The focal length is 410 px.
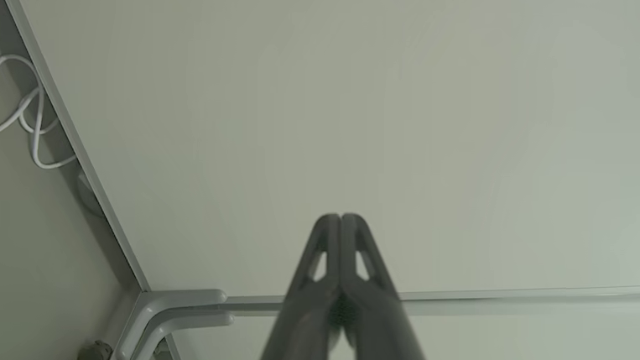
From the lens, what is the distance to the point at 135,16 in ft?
1.98

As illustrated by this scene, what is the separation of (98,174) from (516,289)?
0.86 m

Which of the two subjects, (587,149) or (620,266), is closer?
(587,149)

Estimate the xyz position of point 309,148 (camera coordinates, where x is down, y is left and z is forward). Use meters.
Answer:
(-0.054, 0.015, 0.702)

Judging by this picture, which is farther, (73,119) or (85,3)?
(73,119)

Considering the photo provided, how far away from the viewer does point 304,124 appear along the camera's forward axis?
0.68 m

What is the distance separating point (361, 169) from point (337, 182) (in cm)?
5.0

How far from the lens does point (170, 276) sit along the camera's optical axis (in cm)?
89.7

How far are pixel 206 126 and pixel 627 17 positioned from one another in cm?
65.3

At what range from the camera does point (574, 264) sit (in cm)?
80.0

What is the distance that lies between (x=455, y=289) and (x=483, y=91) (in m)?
0.45

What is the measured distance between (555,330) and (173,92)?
922 mm

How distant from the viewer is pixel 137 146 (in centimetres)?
72.3

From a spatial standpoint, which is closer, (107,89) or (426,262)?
(107,89)

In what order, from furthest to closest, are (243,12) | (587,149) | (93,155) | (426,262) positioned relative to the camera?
(426,262)
(93,155)
(587,149)
(243,12)

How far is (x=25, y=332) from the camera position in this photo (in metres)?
0.67

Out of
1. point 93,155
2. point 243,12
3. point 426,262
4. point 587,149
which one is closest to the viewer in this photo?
point 243,12

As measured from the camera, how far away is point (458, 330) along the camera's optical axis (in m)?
0.90

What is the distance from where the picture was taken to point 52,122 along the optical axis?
2.490 ft

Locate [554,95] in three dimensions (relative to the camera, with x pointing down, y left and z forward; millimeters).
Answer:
(-133, -367, 619)

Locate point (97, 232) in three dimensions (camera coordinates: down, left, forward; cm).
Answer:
(11.0, 45.9, 87.7)

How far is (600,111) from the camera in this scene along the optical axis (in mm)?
625

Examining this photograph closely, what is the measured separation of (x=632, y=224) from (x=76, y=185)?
108.1 cm
